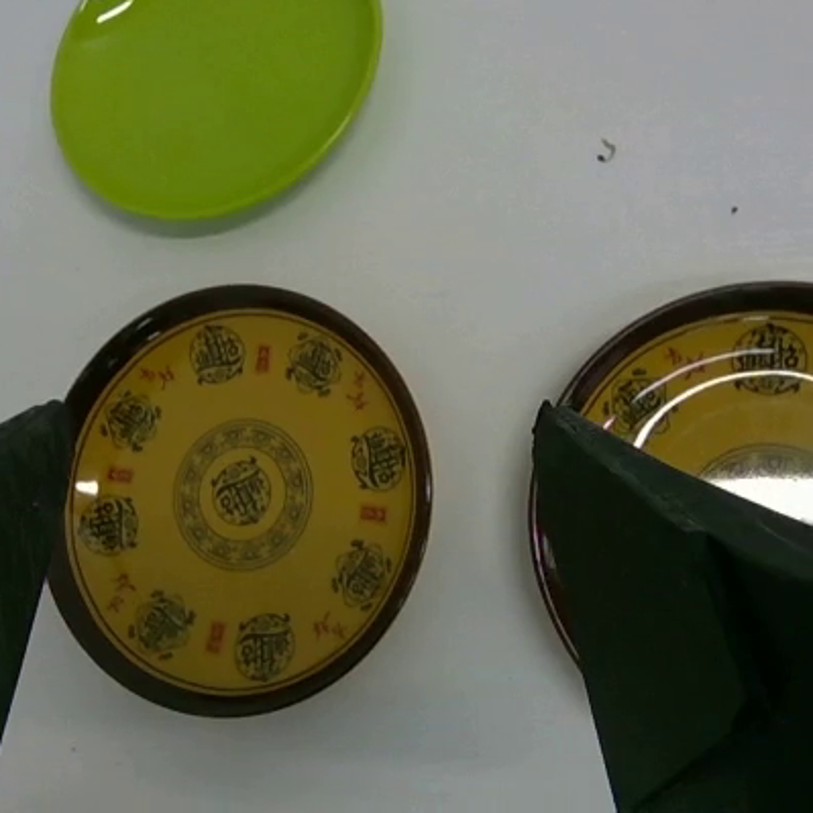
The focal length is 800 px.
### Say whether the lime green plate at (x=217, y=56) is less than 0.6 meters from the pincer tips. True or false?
true

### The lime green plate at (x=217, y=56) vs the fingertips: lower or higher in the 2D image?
higher

